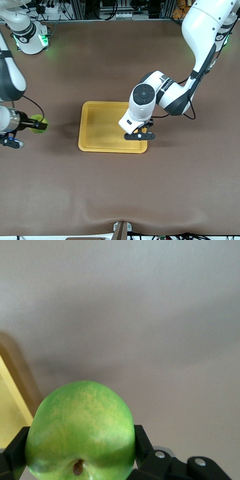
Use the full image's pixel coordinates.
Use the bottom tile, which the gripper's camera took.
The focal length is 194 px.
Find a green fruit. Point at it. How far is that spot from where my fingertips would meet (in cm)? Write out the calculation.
Where the fingertips would meet: pixel (82, 431), depth ≈ 16.4 cm
Green fruit: pixel (80, 437), depth ≈ 11.9 cm
Forward = object depth − fingertip depth = 11.9 − 16.4 = -4.5 cm
Right of the fingertips ≈ 0.2 cm
Down from the fingertips ≈ -1.2 cm
Straight-line distance = √(forward² + right² + down²) = √((-4.5)² + 0.2² + (-1.2)²) = 4.7 cm
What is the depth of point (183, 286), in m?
0.26
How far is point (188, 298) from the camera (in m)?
0.26
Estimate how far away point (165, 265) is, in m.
0.25
